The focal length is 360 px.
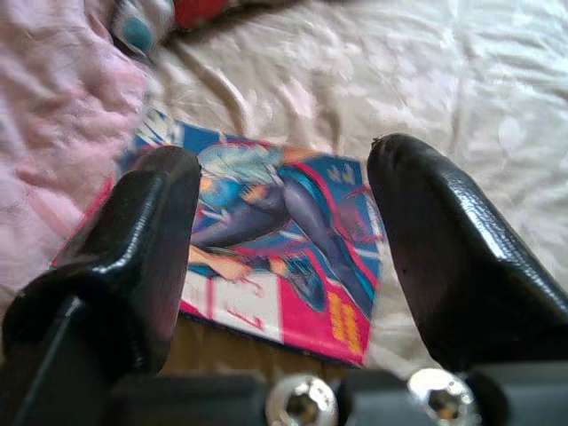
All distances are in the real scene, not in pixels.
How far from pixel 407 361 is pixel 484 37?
0.400 meters

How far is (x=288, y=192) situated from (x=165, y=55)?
0.213 metres

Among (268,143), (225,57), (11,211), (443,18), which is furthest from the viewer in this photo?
(443,18)

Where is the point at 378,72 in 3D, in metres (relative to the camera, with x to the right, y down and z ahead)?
(0.103, -0.146, 0.372)

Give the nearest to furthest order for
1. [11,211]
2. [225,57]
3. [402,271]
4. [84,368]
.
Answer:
[84,368] < [402,271] < [11,211] < [225,57]

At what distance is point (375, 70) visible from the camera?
14.68 inches

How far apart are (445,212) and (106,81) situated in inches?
12.49

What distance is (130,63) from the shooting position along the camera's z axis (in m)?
0.323

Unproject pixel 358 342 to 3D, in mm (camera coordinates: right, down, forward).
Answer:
(46, 78, 210)

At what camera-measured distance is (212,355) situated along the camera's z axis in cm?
21.8

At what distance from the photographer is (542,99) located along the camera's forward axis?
0.363 meters

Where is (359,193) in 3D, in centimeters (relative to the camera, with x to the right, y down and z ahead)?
(5.8, -1.2, 26.3)

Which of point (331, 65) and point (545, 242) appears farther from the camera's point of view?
point (331, 65)

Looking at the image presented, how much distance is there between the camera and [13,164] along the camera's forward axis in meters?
0.253

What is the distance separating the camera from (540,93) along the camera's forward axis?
368 millimetres

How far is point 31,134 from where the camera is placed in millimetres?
266

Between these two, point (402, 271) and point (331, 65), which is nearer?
point (402, 271)

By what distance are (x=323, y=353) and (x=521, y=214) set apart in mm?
202

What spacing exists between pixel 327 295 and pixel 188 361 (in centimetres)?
9.5

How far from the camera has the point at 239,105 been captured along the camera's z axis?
0.331 m

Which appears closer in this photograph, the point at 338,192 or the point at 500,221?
the point at 500,221

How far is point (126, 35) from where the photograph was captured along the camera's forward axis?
322 mm

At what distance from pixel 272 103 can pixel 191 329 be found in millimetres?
216
